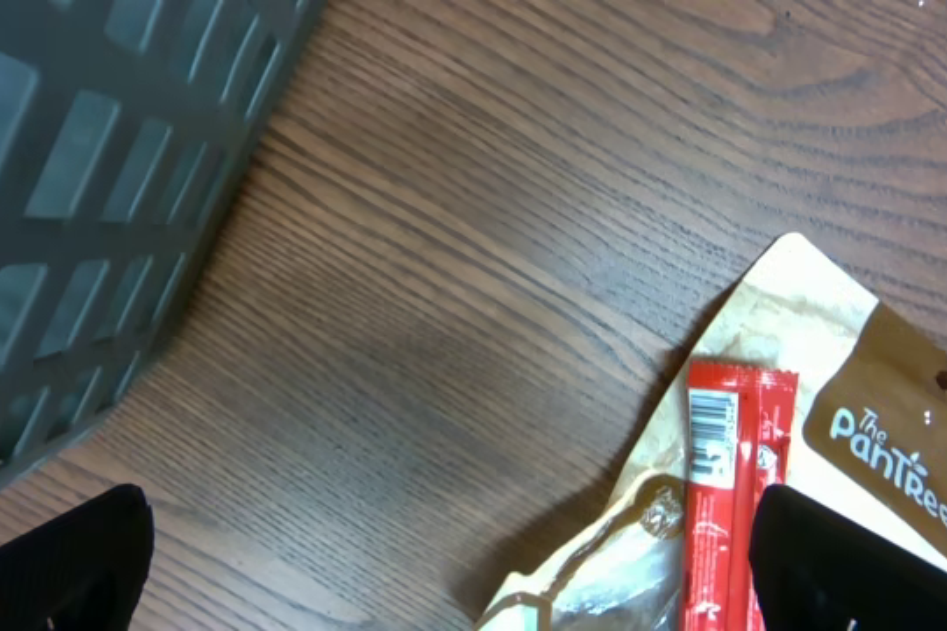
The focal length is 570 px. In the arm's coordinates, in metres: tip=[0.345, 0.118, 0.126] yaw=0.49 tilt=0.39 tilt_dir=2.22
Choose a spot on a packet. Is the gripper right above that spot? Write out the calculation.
Packet: pixel (893, 456)
Where the gripper would land: (463, 379)
Offset right in the image ≈ 0.151 m
Offset up in the image ≈ -0.021 m
Image right, in the arm's axes = (cos(yaw), sin(yaw)) = (cos(0.49), sin(0.49)) = (0.882, 0.471)
Image up, in the arm's axes = (-sin(yaw), cos(yaw)) = (-0.471, 0.882)
Move = offset right * image right + offset up * image up = 0.151 * (0.882, 0.471) + (-0.021) * (-0.471, 0.882) = (0.143, 0.053) m
New position = tip + move = (0.345, 0.118) + (0.143, 0.053) = (0.488, 0.171) m
Distance to move = sqrt(0.143^2 + 0.053^2) = 0.153 m
Lined up (within 0.02 m)? 0.153 >= 0.02, so no
